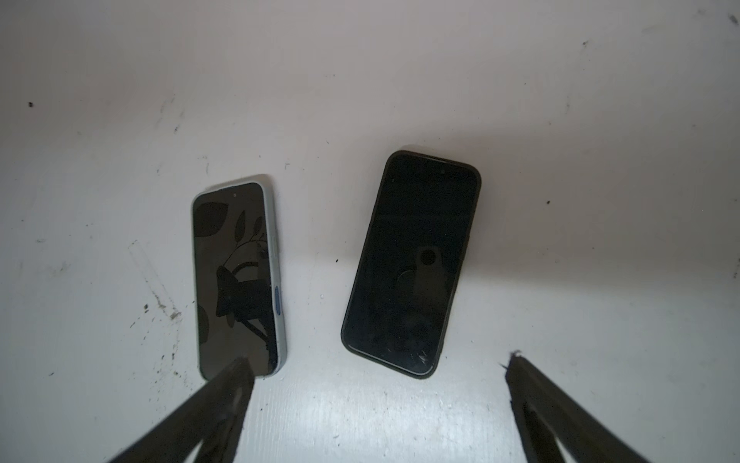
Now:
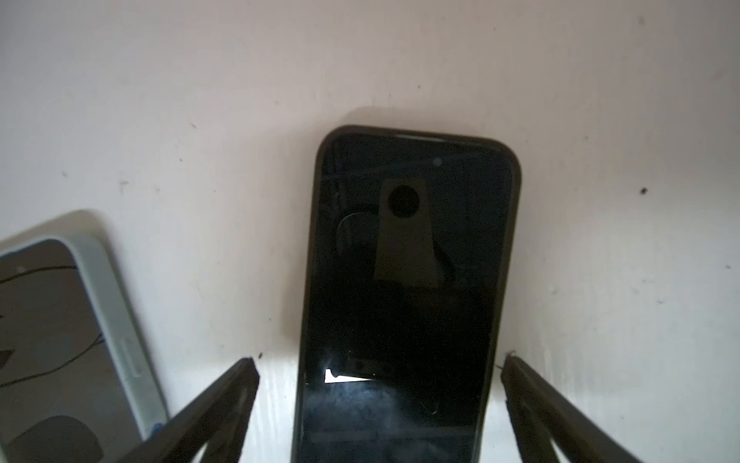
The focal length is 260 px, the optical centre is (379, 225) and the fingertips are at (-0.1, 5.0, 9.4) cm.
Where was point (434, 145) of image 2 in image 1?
[442, 163]
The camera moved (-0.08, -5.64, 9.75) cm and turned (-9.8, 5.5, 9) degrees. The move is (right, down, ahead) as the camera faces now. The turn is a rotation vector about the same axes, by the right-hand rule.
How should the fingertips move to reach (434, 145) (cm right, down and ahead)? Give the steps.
In image 1: (442, 163)
Lens distortion: small, but non-square pixels can throw off triangulation
Depth by eye ≈ 9.7 cm
Right of the camera ≈ 2.1 cm
Down from the camera ≈ -2.8 cm
Offset = (right, down, depth) − fingertips = (2.1, -2.8, 9.7) − (-0.1, 5.0, 9.4) = (2.2, -7.8, 0.3) cm
If I closed now, would that point be between the fingertips? no
